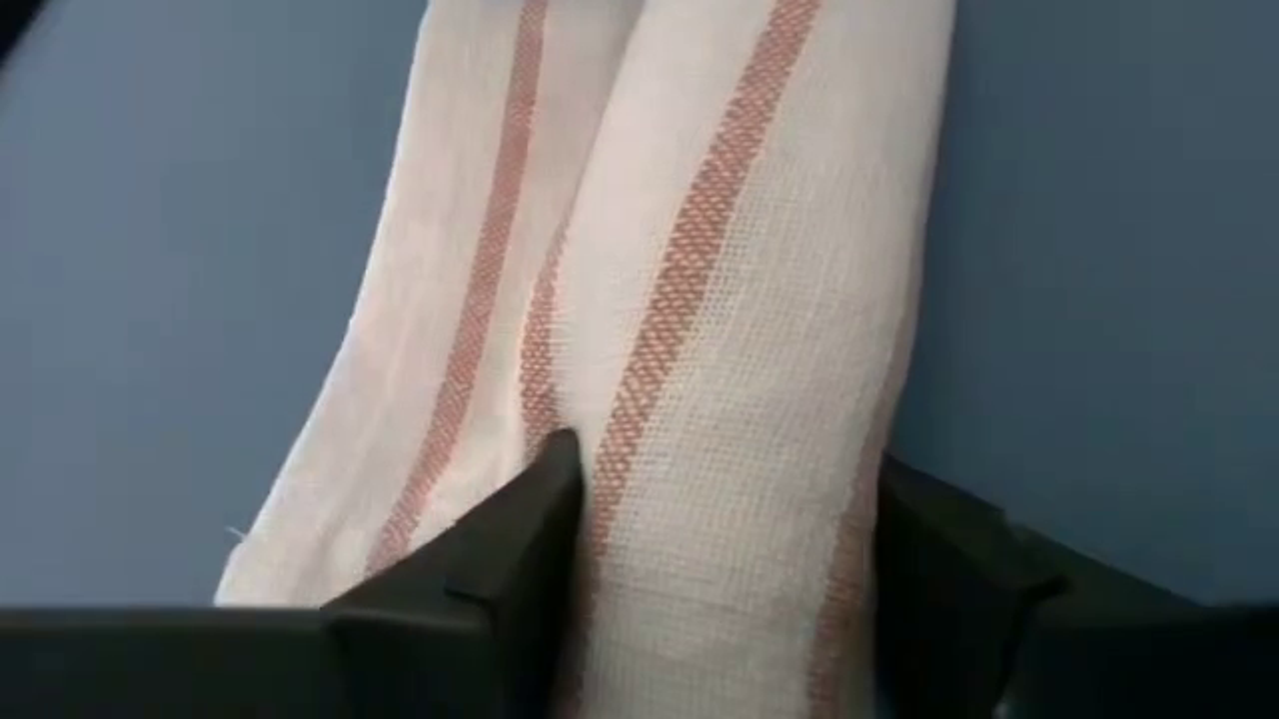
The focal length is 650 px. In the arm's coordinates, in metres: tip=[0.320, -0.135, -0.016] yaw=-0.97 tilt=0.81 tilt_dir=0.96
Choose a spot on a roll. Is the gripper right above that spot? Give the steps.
Roll: pixel (730, 490)
Spot straight below the gripper: (704, 480)
Error right in the image ≈ 0.009 m
Error up in the image ≈ -0.008 m
Image right, in the arm's axes = (cos(yaw), sin(yaw)) = (cos(-0.97), sin(-0.97)) = (0.565, -0.825)
Image up, in the arm's axes = (-sin(yaw), cos(yaw)) = (0.825, 0.565)
Move = error right · image right + error up · image up = 0.009 · (0.565, -0.825) + (-0.008) · (0.825, 0.565) = (-0.002, -0.012) m
New position = tip + move = (0.320, -0.135) + (-0.002, -0.012) = (0.318, -0.147) m
Length of the move = √((-0.002)² + (-0.012)²) = 0.012 m
Lined up (within 0.02 m)? 0.012 < 0.02, so yes
